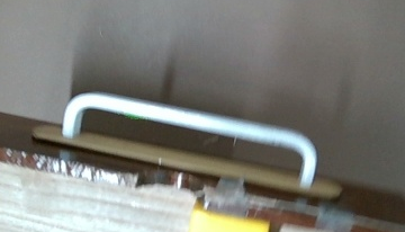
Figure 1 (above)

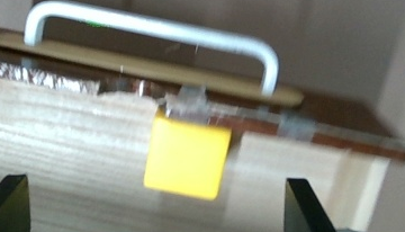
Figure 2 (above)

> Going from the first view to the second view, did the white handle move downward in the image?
No.
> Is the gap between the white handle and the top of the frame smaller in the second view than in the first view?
Yes.
